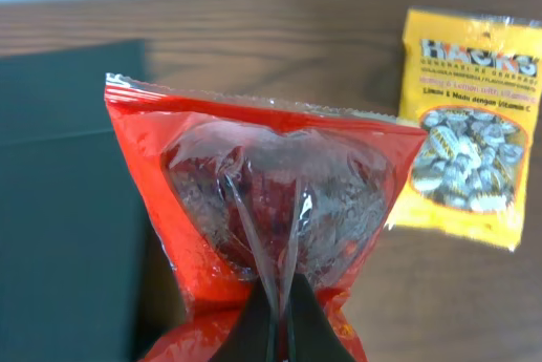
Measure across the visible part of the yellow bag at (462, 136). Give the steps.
Real size ≈ 16.9 cm
Opposite edges: (443, 230), (487, 16)
Size in the image = √((487 - 443)² + (230 - 16)²) = 218 px
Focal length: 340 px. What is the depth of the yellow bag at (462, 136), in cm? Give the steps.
Depth = focal length × real size / size in the image = 340 × 16.9 / 218 = 26.4 cm
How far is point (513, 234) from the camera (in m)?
0.258
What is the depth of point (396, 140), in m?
0.124
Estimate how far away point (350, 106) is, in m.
0.285
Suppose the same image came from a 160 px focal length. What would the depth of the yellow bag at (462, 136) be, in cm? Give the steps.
Depth = focal length × real size / size in the image = 160 × 16.9 / 218 = 12.4 cm
